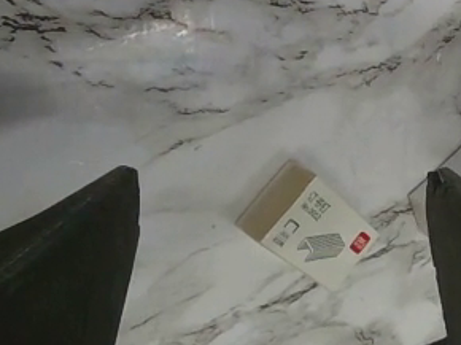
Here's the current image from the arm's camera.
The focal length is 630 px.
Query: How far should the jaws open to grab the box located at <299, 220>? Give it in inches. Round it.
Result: 1 inch
